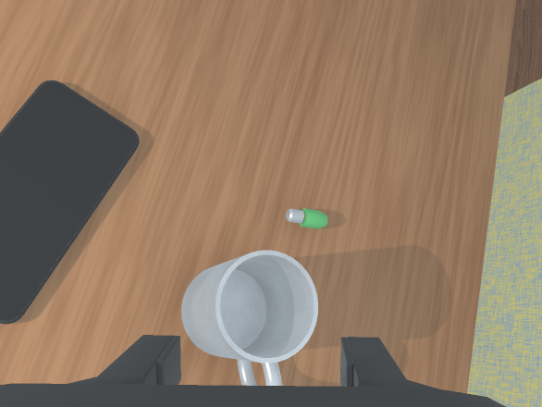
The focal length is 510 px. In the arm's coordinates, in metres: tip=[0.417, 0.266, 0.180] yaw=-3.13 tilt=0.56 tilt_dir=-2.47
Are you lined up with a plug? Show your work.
Plug: pixel (307, 217)
Spot straight below the gripper: (129, 341)
Gap right in the picture ≈ 0.131 m
Gap up in the picture ≈ 0.099 m
Picture right, in the arm's axes = (cos(yaw), sin(yaw)) = (cos(-3.13), sin(-3.13)) = (-1.000, -0.012)
Picture up, in the arm's axes = (-sin(yaw), cos(yaw)) = (0.012, -1.000)
Move = gap right · picture right + gap up · picture up = 0.131 · (-1.000, -0.012) + 0.099 · (0.012, -1.000) = (-0.130, -0.101) m
Target = tip + move = (0.417, 0.266) + (-0.130, -0.101) = (0.287, 0.165) m
Length of the move = √((-0.130)² + (-0.101)²) = 0.165 m
Lined up (within 0.02 m)? 0.165 ≥ 0.02, so no
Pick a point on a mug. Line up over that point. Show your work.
Mug: pixel (252, 312)
Spot straight below the gripper: (129, 341)
Gap right in the picture ≈ 0.088 m
Gap up in the picture ≈ 0.022 m
Picture right, in the arm's axes = (cos(yaw), sin(yaw)) = (cos(-3.13), sin(-3.13)) = (-1.000, -0.012)
Picture up, in the arm's axes = (-sin(yaw), cos(yaw)) = (0.012, -1.000)
Move = gap right · picture right + gap up · picture up = 0.088 · (-1.000, -0.012) + 0.022 · (0.012, -1.000) = (-0.088, -0.023) m
Target = tip + move = (0.417, 0.266) + (-0.088, -0.023) = (0.329, 0.243) m
Length of the move = √((-0.088)² + (-0.023)²) = 0.091 m
Already lined up (within 0.02 m)? 0.091 ≥ 0.02, so no
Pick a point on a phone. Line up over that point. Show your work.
Phone: pixel (52, 185)
Spot straight below the gripper: (129, 341)
Gap right in the picture ≈ -0.059 m
Gap up in the picture ≈ 0.103 m
Picture right, in the arm's axes = (cos(yaw), sin(yaw)) = (cos(-3.13), sin(-3.13)) = (-1.000, -0.012)
Picture up, in the arm's axes = (-sin(yaw), cos(yaw)) = (0.012, -1.000)
Move = gap right · picture right + gap up · picture up = -0.059 · (-1.000, -0.012) + 0.103 · (0.012, -1.000) = (0.060, -0.102) m
Target = tip + move = (0.417, 0.266) + (0.060, -0.102) = (0.477, 0.164) m
Length of the move = √(0.060² + (-0.102)²) = 0.118 m
Already lined up (within 0.02 m)? 0.118 ≥ 0.02, so no
